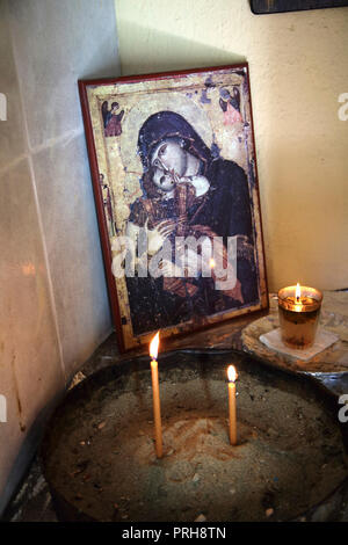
### Held next to each other, which is bigger, the glass votive candle holder at x=299, y=315 or the religious icon at x=178, y=200? Answer in a sentence.
Out of the glass votive candle holder at x=299, y=315 and the religious icon at x=178, y=200, the one that is bigger in person is the religious icon.

### Judging by the image, how wide do you think the religious icon at x=178, y=200 is, in centimetres? Answer in a sentence.
The physical width of the religious icon at x=178, y=200 comes out to 18.8cm.

### How far off is the glass votive candle holder at x=299, y=315 from whoever took this picture, in centimetres? Answer in a sentence.
From where the picture was taken, the glass votive candle holder at x=299, y=315 is about 101.0cm away.

### I'd like to know the distance between the lit candle at x=156, y=395 and the glass votive candle holder at x=299, y=315. (Unit: centimetres) Answer in a sentence.
The direct distance between the lit candle at x=156, y=395 and the glass votive candle holder at x=299, y=315 works out to 22.7cm.

### Tell me how far into the scene the lit candle at x=156, y=395 sits, measured from the camera. (Unit: centimetres) Answer in a sentence.
In this image, the depth of the lit candle at x=156, y=395 is roughly 86.8cm.

